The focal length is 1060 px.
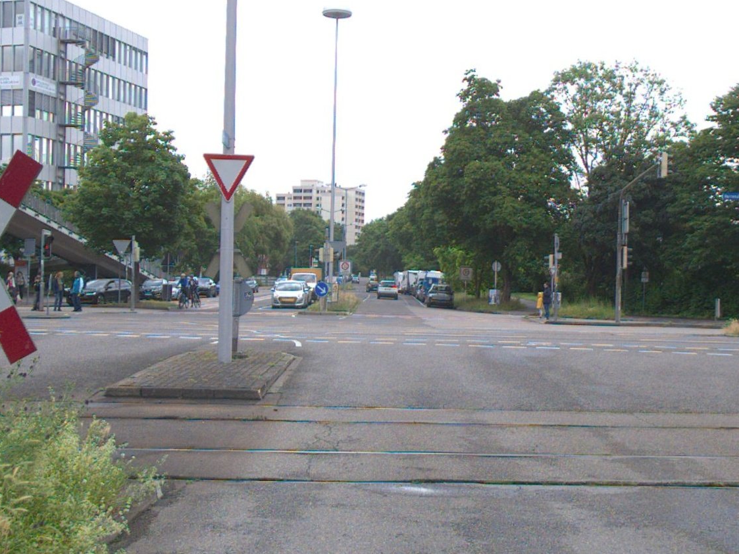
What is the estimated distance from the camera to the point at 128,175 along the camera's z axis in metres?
50.3

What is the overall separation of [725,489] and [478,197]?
5780cm

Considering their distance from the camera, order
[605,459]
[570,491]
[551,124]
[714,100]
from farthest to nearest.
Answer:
[551,124] > [714,100] > [605,459] > [570,491]

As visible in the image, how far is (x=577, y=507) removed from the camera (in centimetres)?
733

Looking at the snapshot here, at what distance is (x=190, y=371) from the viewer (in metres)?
15.6

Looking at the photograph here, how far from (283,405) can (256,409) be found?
0.58 m

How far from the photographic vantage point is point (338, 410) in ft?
41.9

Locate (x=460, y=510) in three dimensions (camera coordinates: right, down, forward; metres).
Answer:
(0.61, 1.49, 7.08)

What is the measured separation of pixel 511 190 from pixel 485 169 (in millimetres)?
2025

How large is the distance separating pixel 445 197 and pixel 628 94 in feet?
44.1

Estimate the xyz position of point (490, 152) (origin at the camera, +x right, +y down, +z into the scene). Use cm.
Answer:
(766, -749, 6729)

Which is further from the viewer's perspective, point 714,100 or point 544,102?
point 544,102

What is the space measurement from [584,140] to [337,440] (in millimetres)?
59510

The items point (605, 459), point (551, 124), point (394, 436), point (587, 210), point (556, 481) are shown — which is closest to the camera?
point (556, 481)

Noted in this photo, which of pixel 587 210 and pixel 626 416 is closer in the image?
pixel 626 416

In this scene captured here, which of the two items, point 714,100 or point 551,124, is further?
point 551,124

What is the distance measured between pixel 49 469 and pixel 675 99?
6687 cm

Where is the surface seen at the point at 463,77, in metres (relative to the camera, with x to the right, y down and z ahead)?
(5.98, -12.11, 67.58)

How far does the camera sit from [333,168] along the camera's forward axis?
5282 centimetres

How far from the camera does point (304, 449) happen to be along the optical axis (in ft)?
32.5

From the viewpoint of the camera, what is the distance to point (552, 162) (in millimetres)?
65960

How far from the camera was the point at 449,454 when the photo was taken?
9609mm

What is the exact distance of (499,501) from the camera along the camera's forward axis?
7.49 m
